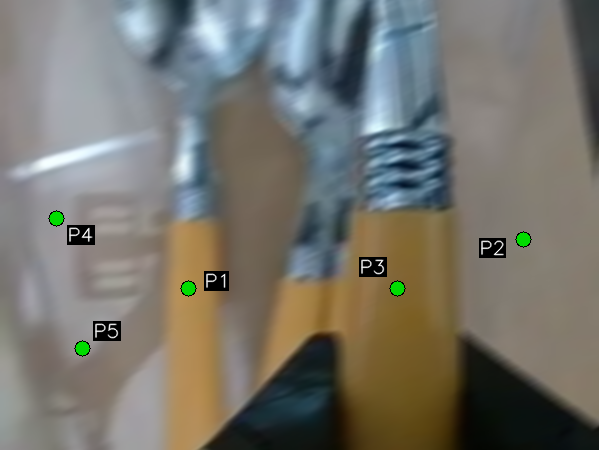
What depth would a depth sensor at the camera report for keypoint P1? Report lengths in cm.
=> 19.9cm
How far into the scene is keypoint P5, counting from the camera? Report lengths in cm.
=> 20.5cm
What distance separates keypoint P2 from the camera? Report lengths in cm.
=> 22.0cm
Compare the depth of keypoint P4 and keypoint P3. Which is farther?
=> Keypoint P4
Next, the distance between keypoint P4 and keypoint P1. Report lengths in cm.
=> 4.3cm
